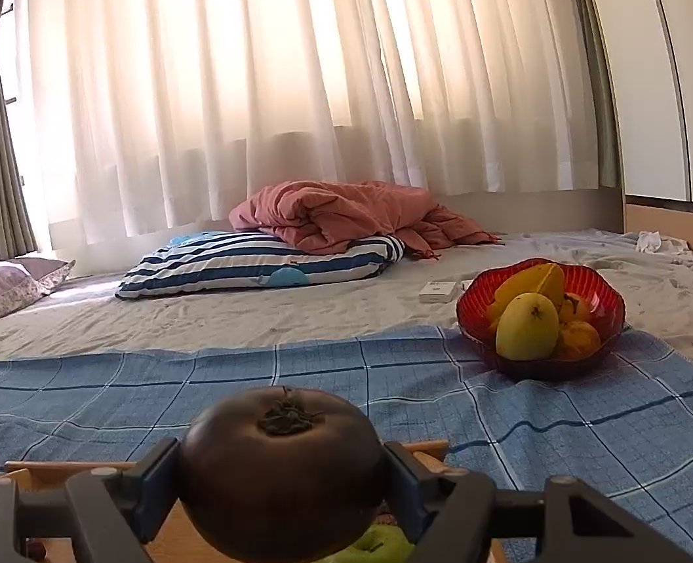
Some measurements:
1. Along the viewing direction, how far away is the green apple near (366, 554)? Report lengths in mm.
186 mm
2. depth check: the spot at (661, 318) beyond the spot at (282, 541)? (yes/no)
yes
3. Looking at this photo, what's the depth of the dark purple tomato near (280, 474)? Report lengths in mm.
104 mm
